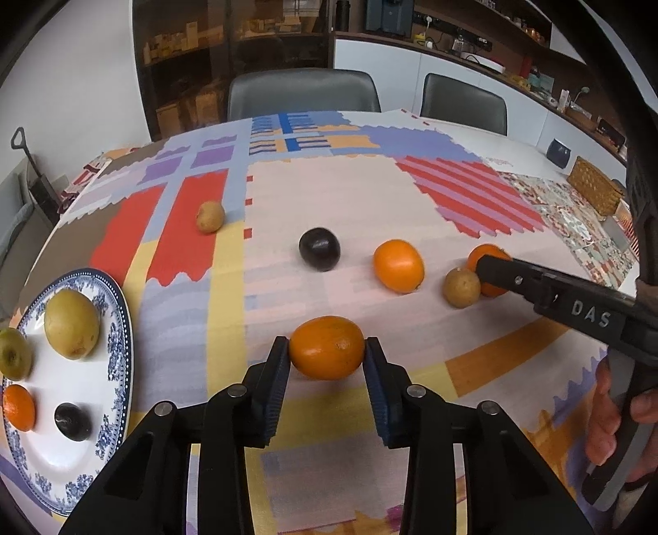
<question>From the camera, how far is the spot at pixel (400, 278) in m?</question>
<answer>0.153 m.</answer>
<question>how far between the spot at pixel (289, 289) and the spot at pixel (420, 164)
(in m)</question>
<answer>0.264 m.</answer>
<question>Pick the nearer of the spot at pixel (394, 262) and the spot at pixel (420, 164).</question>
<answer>The spot at pixel (394, 262).</answer>
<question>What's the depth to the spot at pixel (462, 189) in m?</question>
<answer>0.271 m.</answer>
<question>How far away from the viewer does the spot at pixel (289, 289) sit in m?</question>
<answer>0.166 m.</answer>
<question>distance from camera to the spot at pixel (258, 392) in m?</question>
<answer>0.077 m.</answer>
